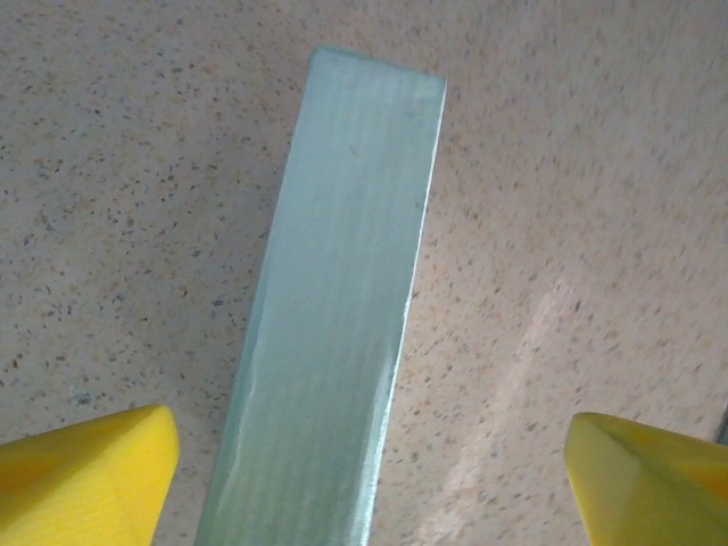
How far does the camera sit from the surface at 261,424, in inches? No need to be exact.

Its depth is about 4 in.

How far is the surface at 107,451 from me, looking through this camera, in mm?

71 mm from the camera.

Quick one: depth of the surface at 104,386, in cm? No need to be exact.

The depth is 20 cm.

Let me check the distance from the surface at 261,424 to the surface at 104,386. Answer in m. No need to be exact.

Somewhere around 0.13 m.

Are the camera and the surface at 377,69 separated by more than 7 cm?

yes

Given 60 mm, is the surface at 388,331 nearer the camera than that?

no

